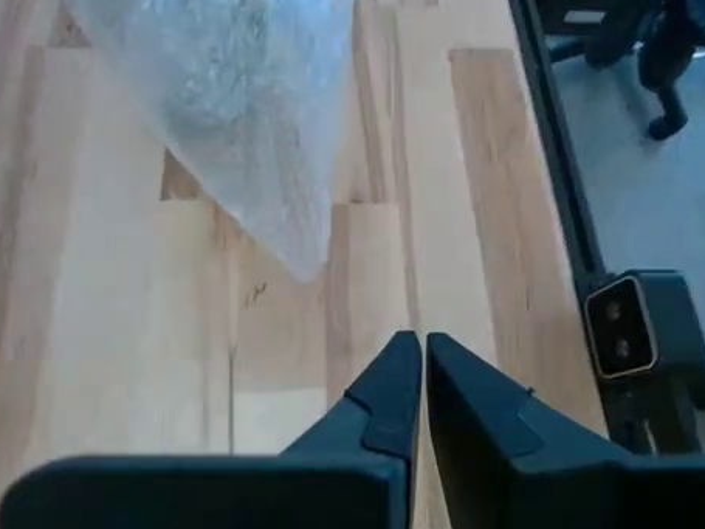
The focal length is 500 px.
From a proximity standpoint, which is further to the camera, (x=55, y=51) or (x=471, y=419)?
(x=55, y=51)

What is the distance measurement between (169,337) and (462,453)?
0.676ft

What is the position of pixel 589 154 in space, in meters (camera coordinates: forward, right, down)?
(1.251, 0.607, -0.281)

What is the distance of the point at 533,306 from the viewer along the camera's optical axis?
0.266 meters

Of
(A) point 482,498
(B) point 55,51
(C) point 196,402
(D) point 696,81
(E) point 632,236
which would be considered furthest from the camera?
(D) point 696,81

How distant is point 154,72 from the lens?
11.96 inches

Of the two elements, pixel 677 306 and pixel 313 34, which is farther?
pixel 313 34

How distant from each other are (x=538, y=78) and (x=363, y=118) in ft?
0.408

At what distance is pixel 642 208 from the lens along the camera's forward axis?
119.4cm

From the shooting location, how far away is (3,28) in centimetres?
32.1

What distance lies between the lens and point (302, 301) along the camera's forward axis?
26.2 cm

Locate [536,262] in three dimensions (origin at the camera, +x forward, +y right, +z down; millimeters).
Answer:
(276, 104, -1)

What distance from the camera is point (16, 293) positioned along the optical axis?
256 mm

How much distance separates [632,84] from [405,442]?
1.583m

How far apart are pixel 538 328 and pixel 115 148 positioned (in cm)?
25.5

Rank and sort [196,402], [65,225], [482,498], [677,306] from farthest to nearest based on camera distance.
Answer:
[65,225]
[196,402]
[677,306]
[482,498]

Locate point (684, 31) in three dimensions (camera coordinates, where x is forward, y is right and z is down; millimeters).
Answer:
(1095, 753, -528)

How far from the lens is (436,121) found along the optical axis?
31.0 cm

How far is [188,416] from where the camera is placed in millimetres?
238

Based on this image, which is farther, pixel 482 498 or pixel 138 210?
pixel 138 210

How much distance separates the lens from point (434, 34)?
338mm

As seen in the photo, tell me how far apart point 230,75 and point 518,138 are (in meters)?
0.178

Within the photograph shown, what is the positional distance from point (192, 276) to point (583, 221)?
0.729ft
